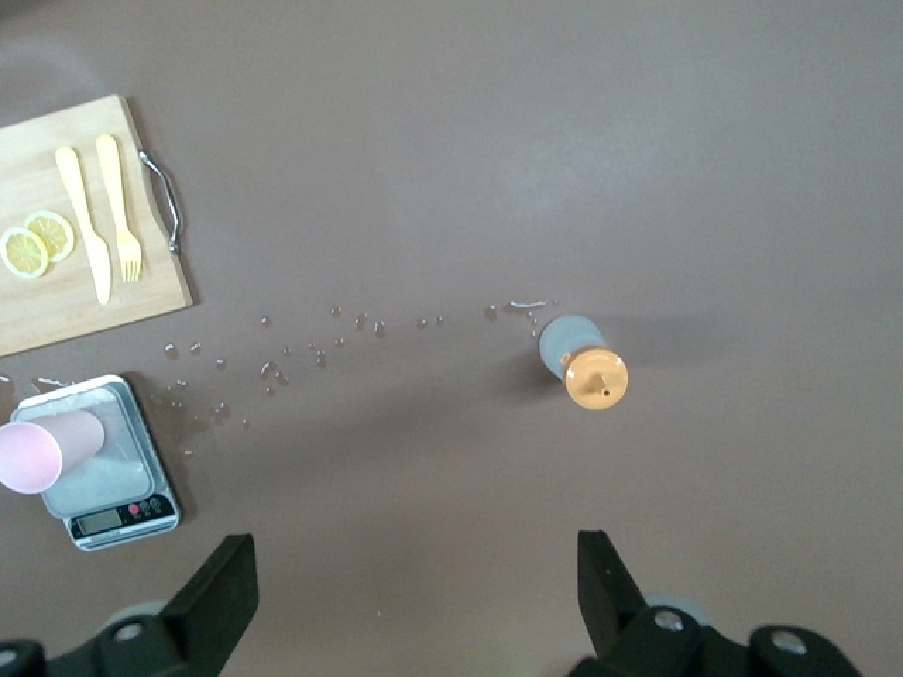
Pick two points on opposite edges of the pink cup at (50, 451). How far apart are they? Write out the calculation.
Physical size ~ 6.5 cm
Edge pixels: (44, 416), (56, 478)
Apparent size = sqrt((56 - 44)**2 + (478 - 416)**2) = 63 px
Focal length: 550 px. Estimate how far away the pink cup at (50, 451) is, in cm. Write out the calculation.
Distance from the camera = focal length * physical size / apparent size = 550 * 6.5 / 63 = 56.7 cm
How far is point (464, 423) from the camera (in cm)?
64.3
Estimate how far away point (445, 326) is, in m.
0.624
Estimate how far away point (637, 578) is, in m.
0.665
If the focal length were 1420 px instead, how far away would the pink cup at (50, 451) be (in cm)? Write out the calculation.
Distance from the camera = focal length * physical size / apparent size = 1420 * 6.5 / 63 = 146.5 cm
